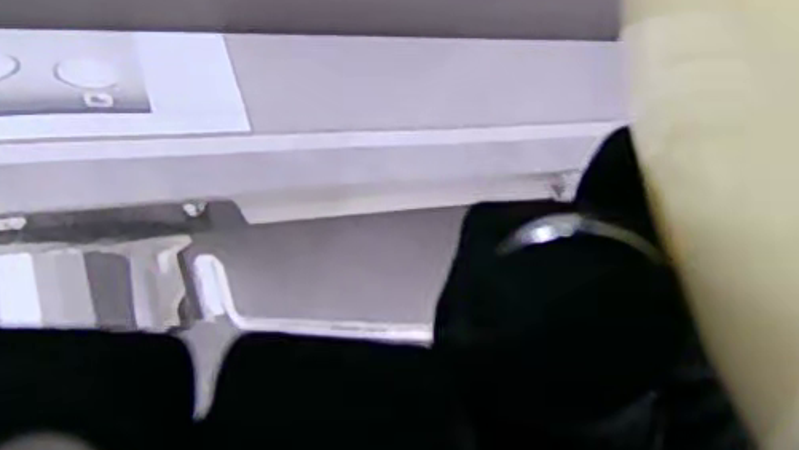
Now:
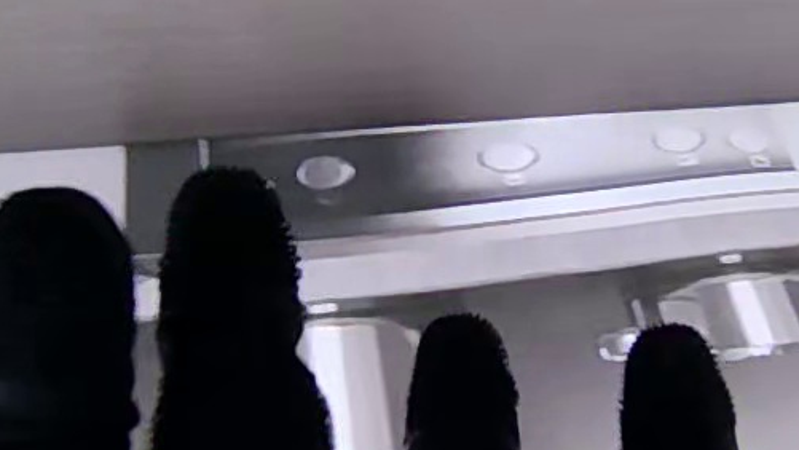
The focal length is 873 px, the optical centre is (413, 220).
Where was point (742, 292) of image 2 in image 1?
[10, 269]
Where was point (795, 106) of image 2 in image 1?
[170, 36]
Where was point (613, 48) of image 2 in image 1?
out of view
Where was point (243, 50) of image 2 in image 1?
out of view
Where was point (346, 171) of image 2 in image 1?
out of view
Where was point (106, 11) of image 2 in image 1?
out of view
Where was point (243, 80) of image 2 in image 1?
out of view
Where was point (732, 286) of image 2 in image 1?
out of view
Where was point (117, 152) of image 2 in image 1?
out of view
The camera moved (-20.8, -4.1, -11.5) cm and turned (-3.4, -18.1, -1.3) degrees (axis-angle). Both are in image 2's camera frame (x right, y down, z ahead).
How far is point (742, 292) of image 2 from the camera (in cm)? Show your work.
In image 1: (10, 269)
Lens distortion: small
With the camera's turn undone = (10, 269) rotated by (3.4, 18.1, 1.3) degrees = (311, 209)
Shift in x = 311 - 742 = -431 px
Pixels from centre = 311 - 413 = -102 px
Depth = (focal length * move right - pixels from centre * move ahead) / shift = (873 * (-20.8) - (-102) * (-11.5)) / (-431) = (-18158.4 - 1173) / (-431) = -19331.4 / (-431) = 44.9 cm
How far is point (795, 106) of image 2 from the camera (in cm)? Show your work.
In image 1: (170, 36)
Lens distortion: small
With the camera's turn undone = (170, 36) rotated by (3.4, 18.1, 1.3) degrees = (455, -14)
Shift in x = 455 - 795 = -340 px
Pixels from centre = 455 - 413 = 42 px
Depth = (focal length * move right - pixels from centre * move ahead) / shift = (873 * (-20.8) - 42 * (-11.5)) / (-340) = (-18158.4 - (-483)) / (-340) = -17675.4 / (-340) = 52.0 cm
